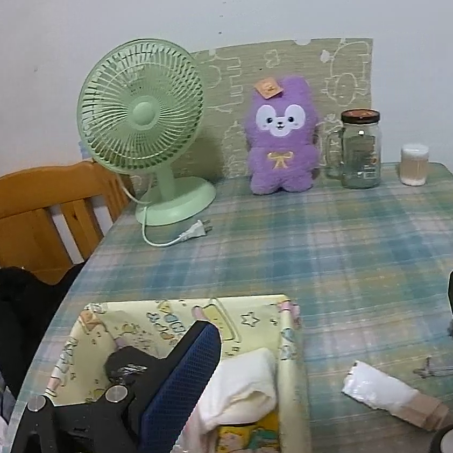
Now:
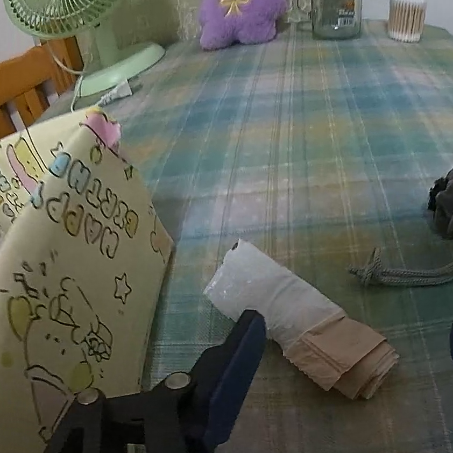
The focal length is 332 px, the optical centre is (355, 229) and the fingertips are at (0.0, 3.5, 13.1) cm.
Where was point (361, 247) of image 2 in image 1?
[419, 357]
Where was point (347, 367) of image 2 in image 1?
[427, 415]
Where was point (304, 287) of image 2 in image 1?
[397, 382]
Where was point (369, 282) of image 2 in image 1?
[428, 375]
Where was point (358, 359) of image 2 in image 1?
[432, 411]
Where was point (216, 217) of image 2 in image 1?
[327, 346]
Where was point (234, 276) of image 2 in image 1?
[359, 381]
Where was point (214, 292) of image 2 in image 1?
[349, 390]
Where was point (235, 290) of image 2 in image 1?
[362, 388]
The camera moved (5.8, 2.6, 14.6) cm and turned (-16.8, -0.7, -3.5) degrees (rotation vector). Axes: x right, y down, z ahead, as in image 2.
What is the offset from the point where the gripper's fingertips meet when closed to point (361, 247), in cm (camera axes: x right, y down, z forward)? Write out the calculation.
Same point in image 1: (419, 357)
Lens distortion: too large to triangulate
Depth by eye ≈ 18.3 cm
Right of the camera = (x − centre x) × depth / focal length = (361 − 355) × 18.3 / 332 = 0.3 cm
Down from the camera = (y − centre y) × depth / focal length = (247 − 229) × 18.3 / 332 = 1.0 cm
From the fingertips = (right, down, depth) − fingertips = (0.3, 1.0, 18.3) − (0.0, 3.5, 13.1) = (0.3, -2.5, 5.2) cm
Between the fingers? no
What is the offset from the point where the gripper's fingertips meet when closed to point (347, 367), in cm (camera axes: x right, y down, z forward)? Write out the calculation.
Same point in image 1: (427, 415)
Lens distortion: too large to triangulate
Depth by eye ≈ 12.3 cm
Right of the camera ≈ -0.3 cm
Down from the camera ≈ 5.4 cm
From the fingertips = (right, down, depth) − fingertips = (-0.3, 5.4, 12.3) − (0.0, 3.5, 13.1) = (-0.3, 1.9, -0.8) cm
Between the fingers? maybe
